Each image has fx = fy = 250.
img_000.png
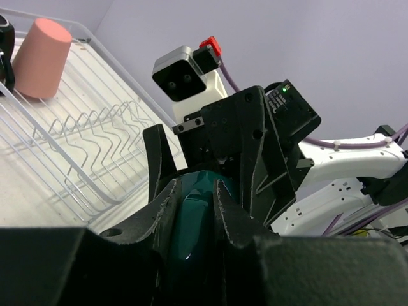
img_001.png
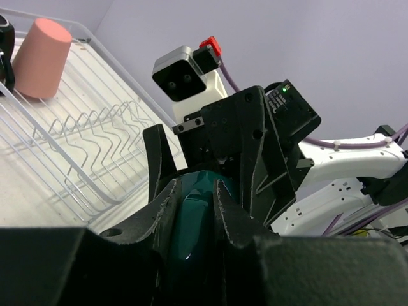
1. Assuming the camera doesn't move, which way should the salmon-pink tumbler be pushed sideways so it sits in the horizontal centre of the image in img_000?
right
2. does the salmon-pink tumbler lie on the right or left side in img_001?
left
